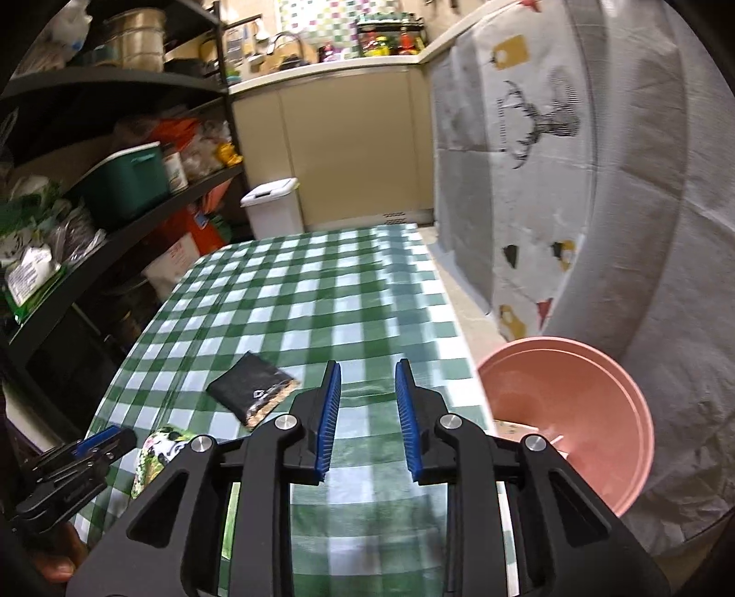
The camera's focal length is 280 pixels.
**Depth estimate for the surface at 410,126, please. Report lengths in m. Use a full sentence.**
As far as I can tell, the surface at 410,126 is 1.03 m from the camera.

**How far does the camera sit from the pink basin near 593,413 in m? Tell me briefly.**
The depth of the pink basin near 593,413 is 0.27 m.

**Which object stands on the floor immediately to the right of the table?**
A round pink basin

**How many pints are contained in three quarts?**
Three quarts contain six pints.

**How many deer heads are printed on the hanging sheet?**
One

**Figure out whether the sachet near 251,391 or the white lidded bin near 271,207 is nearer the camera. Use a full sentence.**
Between the white lidded bin near 271,207 and the sachet near 251,391, the one that comes first in depth is the sachet.

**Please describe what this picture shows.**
A dark gripper with blue-lined jaws reaches over a table with a checked cloth and a few packets on it, with crowded shelves to the left, a kitchen counter behind and a hanging grey sheet to the right.

